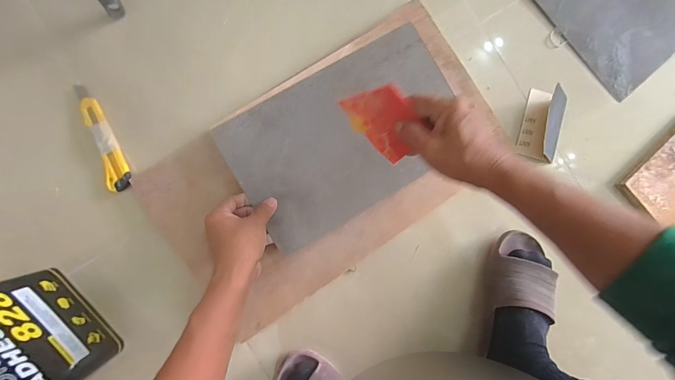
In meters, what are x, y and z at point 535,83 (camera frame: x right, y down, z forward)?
(0.333, -0.179, 0.515)

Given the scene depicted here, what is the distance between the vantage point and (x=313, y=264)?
1.532ft

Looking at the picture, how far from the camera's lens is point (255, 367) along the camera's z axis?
1.556ft

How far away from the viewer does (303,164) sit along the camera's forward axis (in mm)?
445

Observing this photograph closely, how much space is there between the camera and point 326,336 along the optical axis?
49.9 cm

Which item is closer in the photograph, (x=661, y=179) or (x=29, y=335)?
(x=29, y=335)

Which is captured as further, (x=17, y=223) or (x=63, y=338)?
(x=17, y=223)

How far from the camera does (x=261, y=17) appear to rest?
524 mm

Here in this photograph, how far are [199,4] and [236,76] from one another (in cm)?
12.2

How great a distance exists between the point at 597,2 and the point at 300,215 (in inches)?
23.97

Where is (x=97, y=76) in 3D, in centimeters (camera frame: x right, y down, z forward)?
(-37.4, -17.7, 47.8)

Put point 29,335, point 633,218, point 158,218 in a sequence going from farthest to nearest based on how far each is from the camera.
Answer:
point 633,218, point 158,218, point 29,335

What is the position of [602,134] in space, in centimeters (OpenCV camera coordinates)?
(45.1, -9.4, 52.3)

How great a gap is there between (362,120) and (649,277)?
0.298m

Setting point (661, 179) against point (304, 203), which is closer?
point (304, 203)

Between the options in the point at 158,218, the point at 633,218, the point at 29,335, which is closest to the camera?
the point at 29,335

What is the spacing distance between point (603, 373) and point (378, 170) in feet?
1.636

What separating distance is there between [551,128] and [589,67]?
14.5cm

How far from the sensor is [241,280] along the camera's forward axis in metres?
0.338

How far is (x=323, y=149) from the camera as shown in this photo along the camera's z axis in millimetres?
447

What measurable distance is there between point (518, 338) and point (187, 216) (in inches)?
19.87

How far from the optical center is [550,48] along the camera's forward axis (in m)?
0.520

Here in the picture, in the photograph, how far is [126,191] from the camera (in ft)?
1.528
